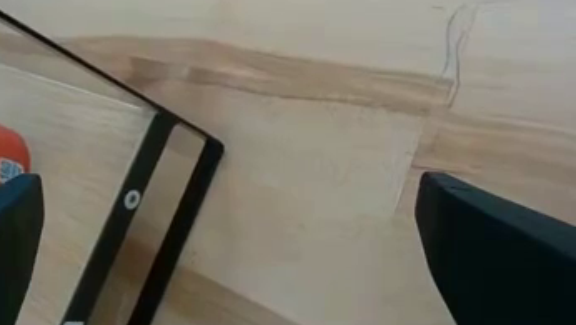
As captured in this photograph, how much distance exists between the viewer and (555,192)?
0.185 meters

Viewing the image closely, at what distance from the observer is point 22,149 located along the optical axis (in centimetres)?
22.6

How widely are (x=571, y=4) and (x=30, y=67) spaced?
294 millimetres

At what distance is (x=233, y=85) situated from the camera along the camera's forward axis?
0.838 ft

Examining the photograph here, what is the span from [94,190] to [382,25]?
13.5 centimetres

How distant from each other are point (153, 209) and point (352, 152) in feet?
0.297

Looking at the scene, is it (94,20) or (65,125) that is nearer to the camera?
(65,125)

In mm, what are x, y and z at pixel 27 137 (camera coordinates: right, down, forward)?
(-119, -11, 231)

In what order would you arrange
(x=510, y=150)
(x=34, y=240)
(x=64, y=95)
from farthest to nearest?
1. (x=64, y=95)
2. (x=510, y=150)
3. (x=34, y=240)

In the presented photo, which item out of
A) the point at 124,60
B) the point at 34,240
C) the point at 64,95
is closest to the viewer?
the point at 34,240

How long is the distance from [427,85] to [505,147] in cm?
3.6

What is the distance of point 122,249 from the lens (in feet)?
0.687

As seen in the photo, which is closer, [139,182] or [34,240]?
[34,240]

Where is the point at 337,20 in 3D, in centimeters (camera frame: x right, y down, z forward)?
(2.1, -6.3, 24.5)

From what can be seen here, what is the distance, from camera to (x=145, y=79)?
28.5cm

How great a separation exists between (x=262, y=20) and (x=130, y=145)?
10.4 cm

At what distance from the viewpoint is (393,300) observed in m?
0.194

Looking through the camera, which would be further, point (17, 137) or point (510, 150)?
point (17, 137)

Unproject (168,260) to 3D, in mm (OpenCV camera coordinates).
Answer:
(-53, 43, 238)

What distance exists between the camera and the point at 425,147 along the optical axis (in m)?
0.206

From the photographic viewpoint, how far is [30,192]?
3.56 inches

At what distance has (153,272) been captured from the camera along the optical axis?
23.9 centimetres

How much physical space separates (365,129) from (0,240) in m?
0.160
